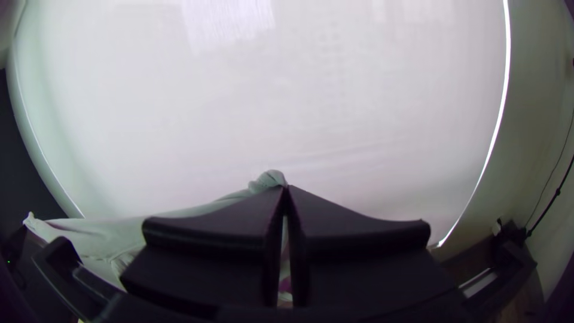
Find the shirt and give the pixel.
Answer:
(268,179)

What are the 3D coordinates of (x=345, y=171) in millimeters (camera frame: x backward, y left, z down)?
(-408, -123, 73)

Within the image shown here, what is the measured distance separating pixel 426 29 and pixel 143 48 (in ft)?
1.657

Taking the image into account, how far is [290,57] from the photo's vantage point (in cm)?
30.0

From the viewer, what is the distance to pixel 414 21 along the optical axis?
25.4cm

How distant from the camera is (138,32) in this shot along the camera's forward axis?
0.267 metres

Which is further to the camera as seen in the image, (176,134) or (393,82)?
(176,134)

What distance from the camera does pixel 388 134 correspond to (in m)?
0.363

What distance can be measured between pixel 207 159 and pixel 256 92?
0.180 meters

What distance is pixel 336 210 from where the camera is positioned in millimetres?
63

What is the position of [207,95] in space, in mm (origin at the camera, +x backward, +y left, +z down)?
(-332, 135, -71)

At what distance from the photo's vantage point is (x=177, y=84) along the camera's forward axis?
32.2 cm

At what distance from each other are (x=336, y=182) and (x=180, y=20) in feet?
1.412

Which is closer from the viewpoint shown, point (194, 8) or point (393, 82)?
point (194, 8)

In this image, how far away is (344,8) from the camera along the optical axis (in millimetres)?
257

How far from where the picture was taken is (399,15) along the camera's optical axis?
253mm

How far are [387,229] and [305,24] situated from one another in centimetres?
30.1

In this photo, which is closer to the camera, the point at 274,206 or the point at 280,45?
the point at 274,206
